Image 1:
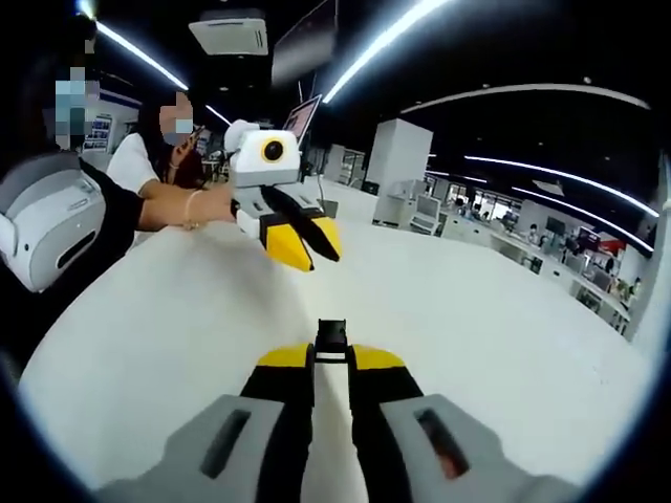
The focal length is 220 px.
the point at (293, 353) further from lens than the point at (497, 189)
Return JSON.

{"value": false}

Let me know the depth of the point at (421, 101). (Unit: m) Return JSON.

{"value_m": 3.32}

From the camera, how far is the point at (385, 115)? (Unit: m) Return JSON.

{"value_m": 4.61}

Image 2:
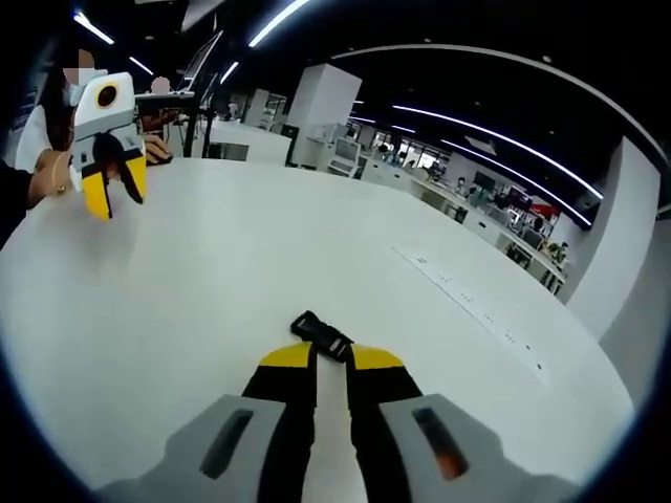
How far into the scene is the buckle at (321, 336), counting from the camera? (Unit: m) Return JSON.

{"value_m": 0.13}

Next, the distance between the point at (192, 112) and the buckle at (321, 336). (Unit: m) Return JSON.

{"value_m": 0.93}

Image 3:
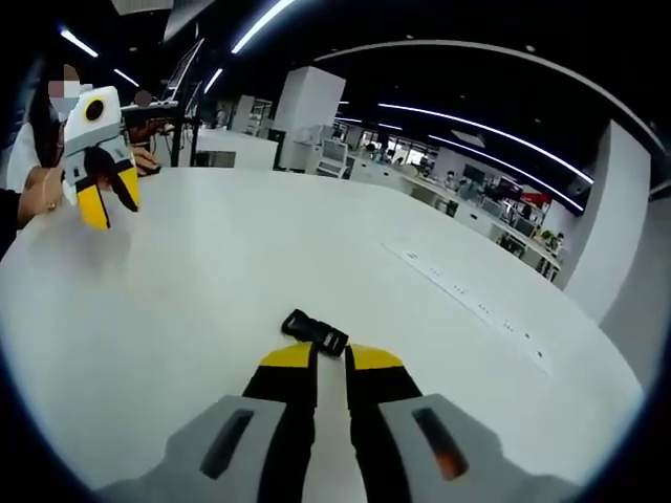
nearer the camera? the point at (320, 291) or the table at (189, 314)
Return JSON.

{"value": "table at (189, 314)"}

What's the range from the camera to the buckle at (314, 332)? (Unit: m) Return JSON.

{"value_m": 0.13}

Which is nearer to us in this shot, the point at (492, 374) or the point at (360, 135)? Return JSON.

{"value": "point at (492, 374)"}

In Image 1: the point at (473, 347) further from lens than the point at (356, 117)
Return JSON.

{"value": false}

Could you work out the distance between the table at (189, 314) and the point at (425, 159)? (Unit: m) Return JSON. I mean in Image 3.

{"value_m": 5.78}

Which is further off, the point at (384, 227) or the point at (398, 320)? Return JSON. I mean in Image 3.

{"value": "point at (384, 227)"}

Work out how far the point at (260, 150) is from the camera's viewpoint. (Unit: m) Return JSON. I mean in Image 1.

{"value_m": 0.21}

